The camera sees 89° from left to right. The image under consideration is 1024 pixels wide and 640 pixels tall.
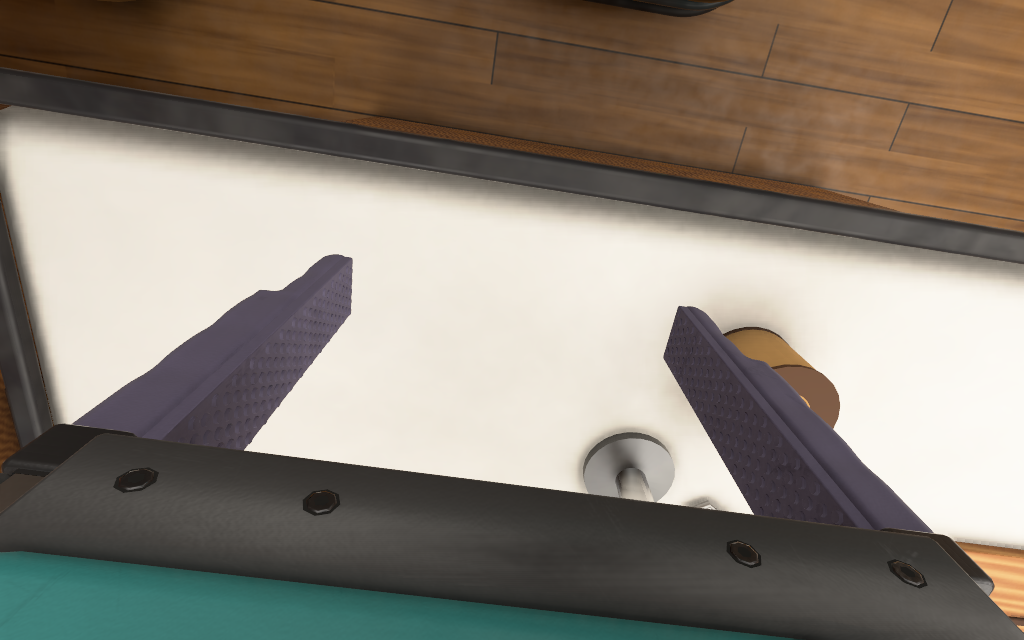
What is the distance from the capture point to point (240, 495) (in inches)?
2.68

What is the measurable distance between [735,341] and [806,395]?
5.6cm

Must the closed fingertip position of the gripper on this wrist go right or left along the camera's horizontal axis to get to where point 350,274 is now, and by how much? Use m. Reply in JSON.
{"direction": "left", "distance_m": 0.063}

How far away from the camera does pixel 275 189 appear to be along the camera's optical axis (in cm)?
33.3

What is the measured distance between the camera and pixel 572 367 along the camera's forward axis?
1.254 feet

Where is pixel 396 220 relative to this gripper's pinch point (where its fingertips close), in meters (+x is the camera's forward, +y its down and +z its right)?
(0.132, -0.061, -0.077)

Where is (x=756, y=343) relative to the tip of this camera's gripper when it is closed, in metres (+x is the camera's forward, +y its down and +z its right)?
(0.139, 0.020, 0.163)

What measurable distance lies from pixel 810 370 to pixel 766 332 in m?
0.054

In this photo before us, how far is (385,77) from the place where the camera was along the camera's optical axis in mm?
1105

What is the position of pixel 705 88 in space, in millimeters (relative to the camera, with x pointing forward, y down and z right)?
(1110, -497, 415)

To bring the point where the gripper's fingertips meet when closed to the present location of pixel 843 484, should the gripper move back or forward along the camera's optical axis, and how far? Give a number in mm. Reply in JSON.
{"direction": "back", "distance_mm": 99}

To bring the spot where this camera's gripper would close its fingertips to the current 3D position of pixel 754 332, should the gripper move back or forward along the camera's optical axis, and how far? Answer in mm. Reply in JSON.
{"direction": "forward", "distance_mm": 153}

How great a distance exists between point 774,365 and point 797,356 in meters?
0.027

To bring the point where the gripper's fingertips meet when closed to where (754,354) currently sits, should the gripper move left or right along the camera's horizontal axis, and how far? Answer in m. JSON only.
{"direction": "right", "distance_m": 0.157}

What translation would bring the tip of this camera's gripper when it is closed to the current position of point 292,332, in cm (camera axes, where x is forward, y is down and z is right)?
(-6.1, 0.8, -6.3)

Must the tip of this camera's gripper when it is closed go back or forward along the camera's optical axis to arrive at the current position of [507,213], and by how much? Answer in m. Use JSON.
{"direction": "forward", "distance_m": 0.132}

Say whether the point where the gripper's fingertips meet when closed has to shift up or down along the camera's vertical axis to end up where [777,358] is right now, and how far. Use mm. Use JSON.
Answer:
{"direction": "down", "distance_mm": 29}

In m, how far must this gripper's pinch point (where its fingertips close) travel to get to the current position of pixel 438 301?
0.163

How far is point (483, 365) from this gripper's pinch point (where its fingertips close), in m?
0.179

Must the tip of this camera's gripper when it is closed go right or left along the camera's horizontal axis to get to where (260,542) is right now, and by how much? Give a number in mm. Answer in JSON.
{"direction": "left", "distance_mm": 31}
